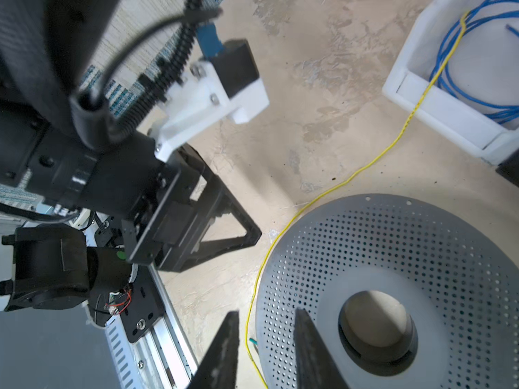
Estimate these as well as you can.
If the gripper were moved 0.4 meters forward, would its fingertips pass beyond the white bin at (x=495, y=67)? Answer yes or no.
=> yes
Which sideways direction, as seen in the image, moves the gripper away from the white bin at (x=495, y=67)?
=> left
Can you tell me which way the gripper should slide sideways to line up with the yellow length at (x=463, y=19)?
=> right
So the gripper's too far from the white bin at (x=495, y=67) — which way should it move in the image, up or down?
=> up
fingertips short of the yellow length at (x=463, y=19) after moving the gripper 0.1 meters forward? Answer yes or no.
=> yes
